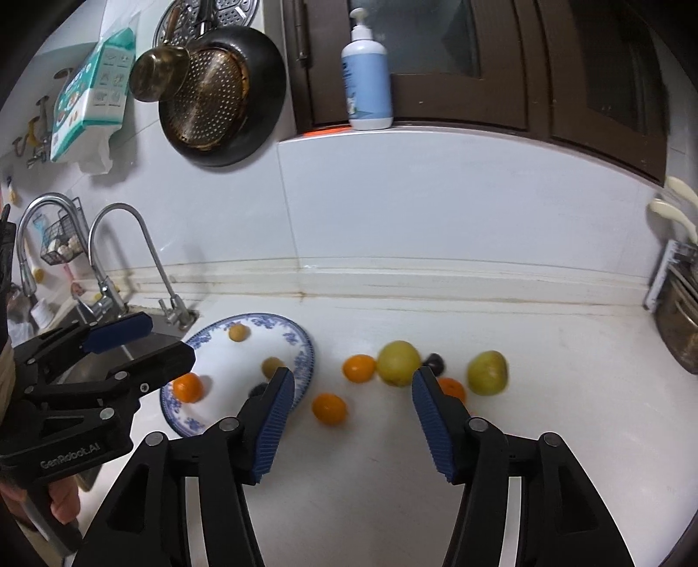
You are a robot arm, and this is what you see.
1. For this image, determine the depth of the orange at pixel (188,387). Measure in mm.
265mm
2. I want to know how far the surface at (203,145) is from the camera. Measure in mm.
285mm
3. The surface at (250,218) is how far from the camera? Measure in mm.
391mm
